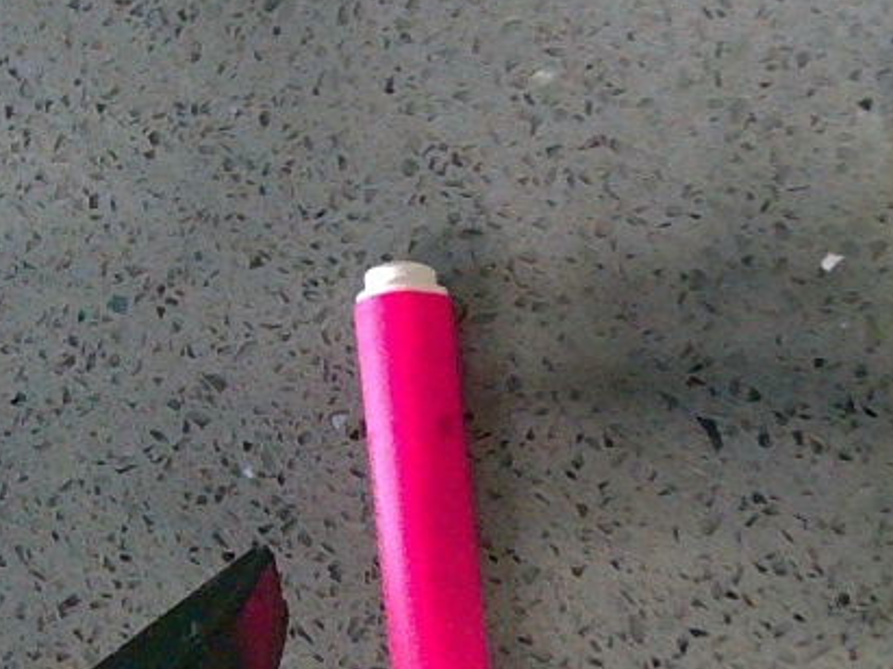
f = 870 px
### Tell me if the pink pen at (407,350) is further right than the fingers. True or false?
false

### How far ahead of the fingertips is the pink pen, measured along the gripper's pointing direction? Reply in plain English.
That'd be 4.3 centimetres.

